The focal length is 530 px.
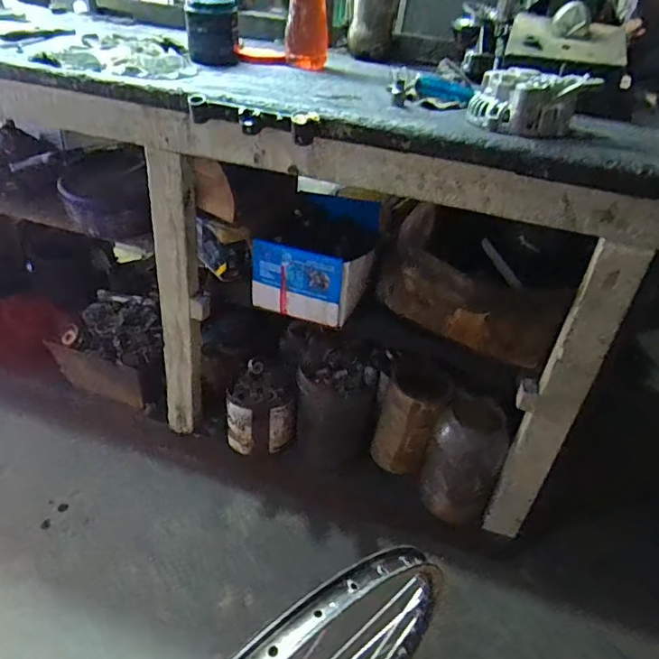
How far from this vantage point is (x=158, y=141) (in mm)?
868

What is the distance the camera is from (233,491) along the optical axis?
119.7 cm

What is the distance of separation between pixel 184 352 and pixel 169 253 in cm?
22.5

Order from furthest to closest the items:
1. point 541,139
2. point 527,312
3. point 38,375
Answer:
point 38,375 > point 527,312 > point 541,139

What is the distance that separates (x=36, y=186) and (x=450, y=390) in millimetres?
1075

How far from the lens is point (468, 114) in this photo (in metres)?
0.753

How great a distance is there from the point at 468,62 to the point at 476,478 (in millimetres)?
799

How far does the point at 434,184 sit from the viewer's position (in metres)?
0.768

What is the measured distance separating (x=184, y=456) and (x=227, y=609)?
1.226 feet

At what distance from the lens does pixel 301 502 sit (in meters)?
1.161

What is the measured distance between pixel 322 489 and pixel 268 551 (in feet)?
0.551

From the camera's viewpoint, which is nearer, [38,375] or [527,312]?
[527,312]

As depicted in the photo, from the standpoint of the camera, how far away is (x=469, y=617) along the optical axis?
1.000 m

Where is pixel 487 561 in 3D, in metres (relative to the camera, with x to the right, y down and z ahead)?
(0.324, 0.475, 1.074)

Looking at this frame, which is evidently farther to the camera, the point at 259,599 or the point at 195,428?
the point at 195,428

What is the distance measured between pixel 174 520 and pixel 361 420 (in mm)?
453

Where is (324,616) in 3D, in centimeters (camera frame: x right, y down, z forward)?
(-0.4, 24.2, 44.4)

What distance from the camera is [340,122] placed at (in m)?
0.739

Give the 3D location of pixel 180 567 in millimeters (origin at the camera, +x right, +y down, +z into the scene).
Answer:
(-295, 469, 1037)

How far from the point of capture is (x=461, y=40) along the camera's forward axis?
106.9cm

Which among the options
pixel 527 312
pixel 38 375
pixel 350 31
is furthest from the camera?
pixel 38 375

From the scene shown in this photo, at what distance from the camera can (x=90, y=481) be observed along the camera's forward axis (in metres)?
1.203
